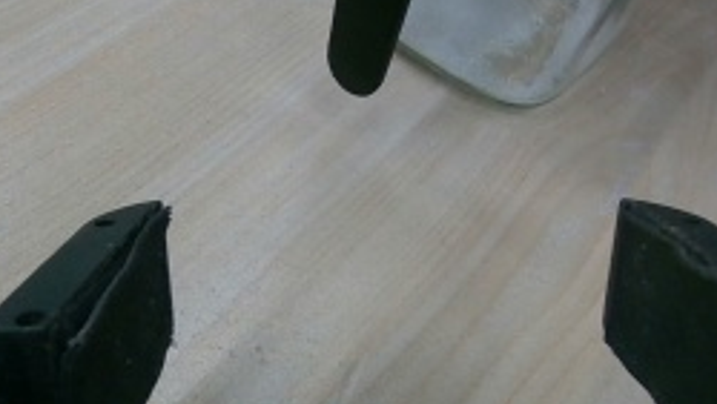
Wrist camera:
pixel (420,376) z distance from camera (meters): 0.129
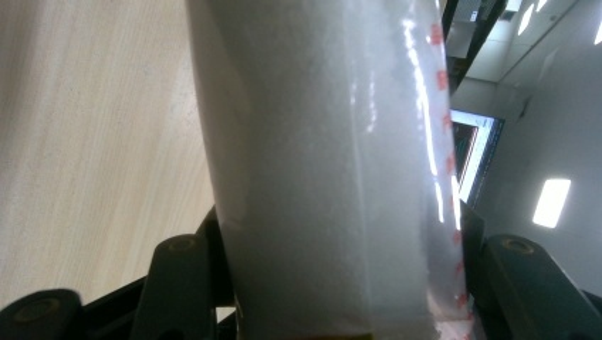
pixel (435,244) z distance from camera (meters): 0.066
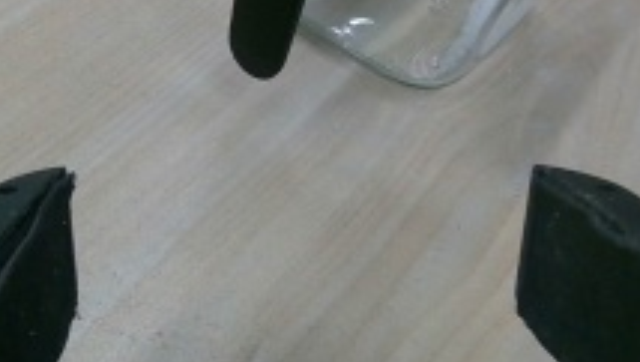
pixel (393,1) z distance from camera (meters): 0.201
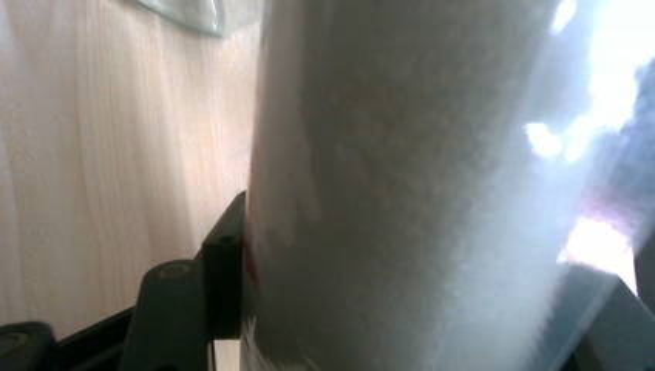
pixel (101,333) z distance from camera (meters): 0.065
